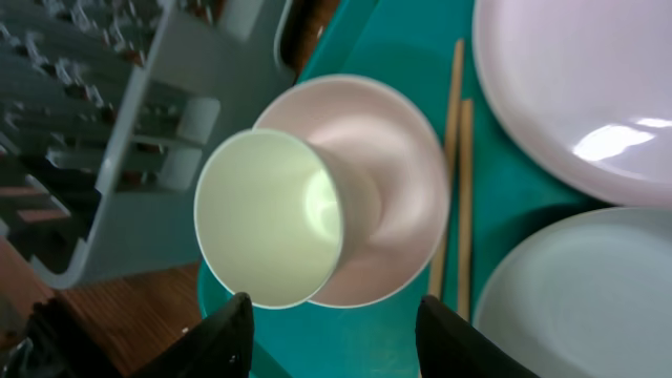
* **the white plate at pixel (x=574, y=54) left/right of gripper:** right
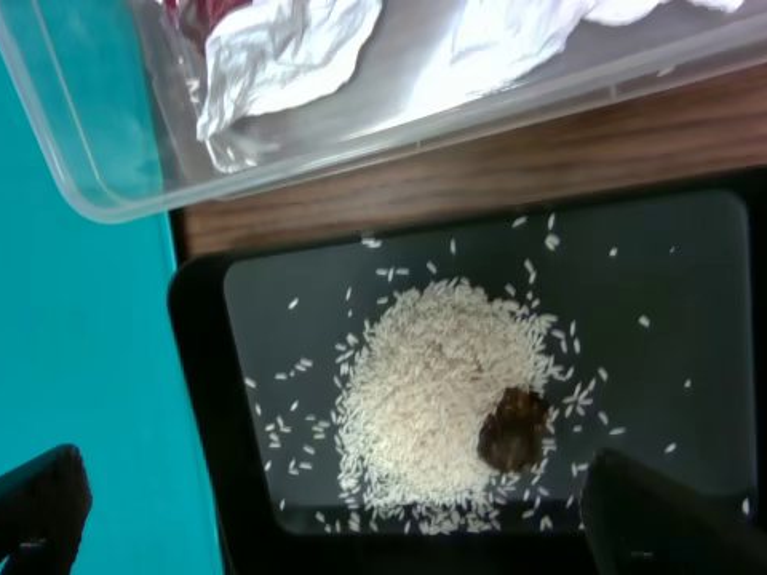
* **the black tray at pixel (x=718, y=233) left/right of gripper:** right
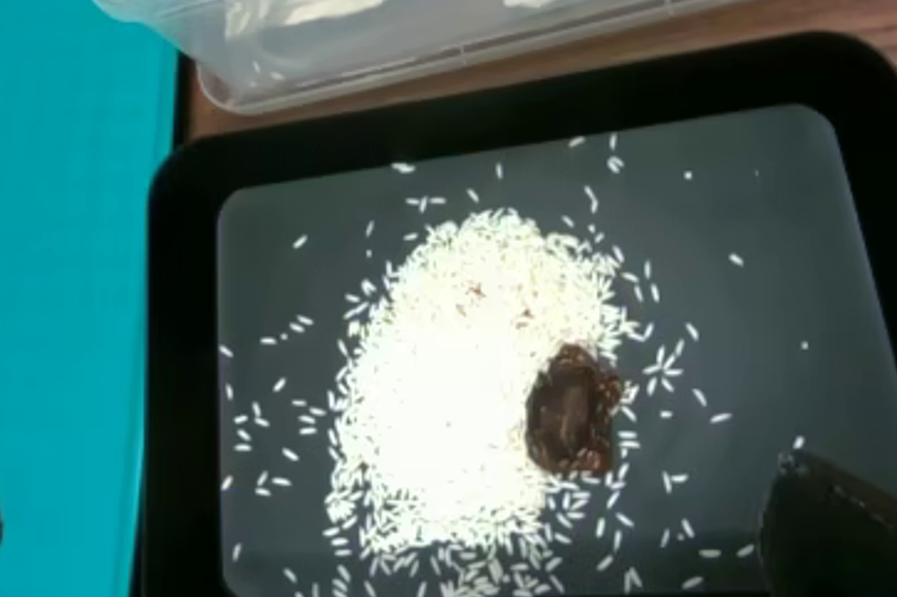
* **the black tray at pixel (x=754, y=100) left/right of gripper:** right
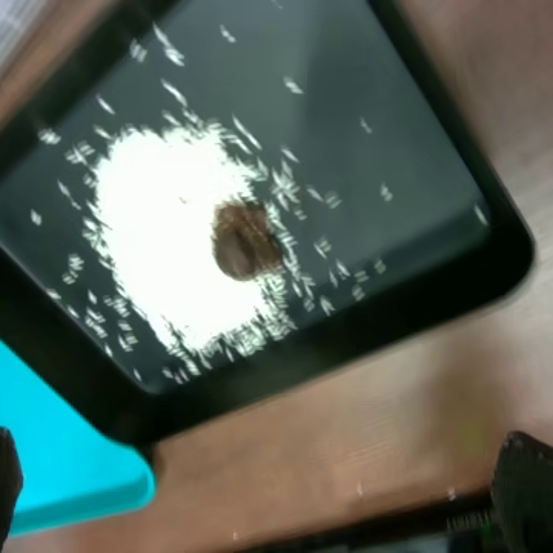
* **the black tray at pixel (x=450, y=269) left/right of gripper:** right
